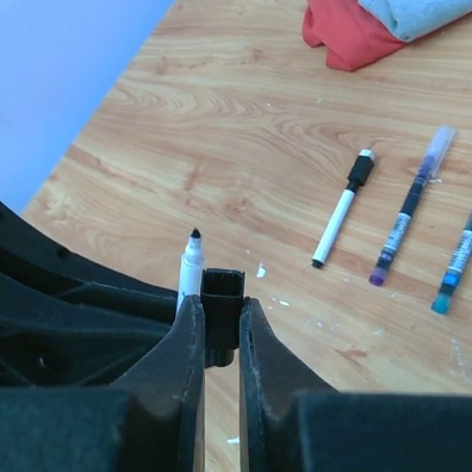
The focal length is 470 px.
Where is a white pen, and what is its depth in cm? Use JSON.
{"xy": [366, 160], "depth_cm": 38.7}
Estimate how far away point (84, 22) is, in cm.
75.2
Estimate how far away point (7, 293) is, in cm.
17.7
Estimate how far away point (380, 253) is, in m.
0.34
